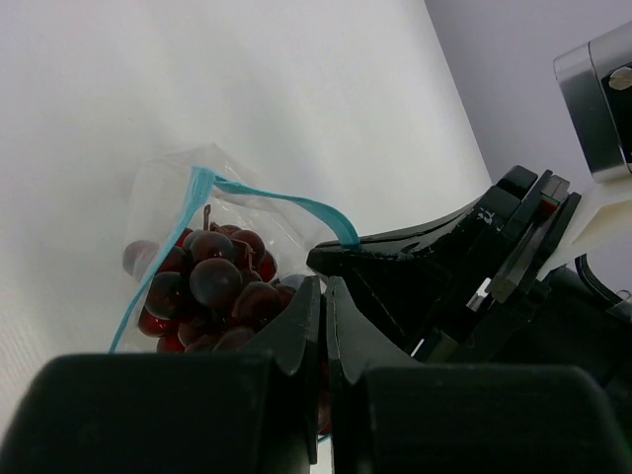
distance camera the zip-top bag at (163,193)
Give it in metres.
0.268
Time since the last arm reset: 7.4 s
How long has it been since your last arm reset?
It has been 7.4 seconds since the last arm reset.
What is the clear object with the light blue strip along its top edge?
A zip-top plastic bag
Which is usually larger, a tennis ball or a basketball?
A basketball
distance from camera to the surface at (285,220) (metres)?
0.325
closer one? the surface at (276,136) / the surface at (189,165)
surface at (189,165)
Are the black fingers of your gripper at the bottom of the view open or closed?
Closed, or nearly so
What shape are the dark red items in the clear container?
Round
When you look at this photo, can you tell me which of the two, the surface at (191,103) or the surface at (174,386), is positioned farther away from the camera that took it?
surface at (191,103)
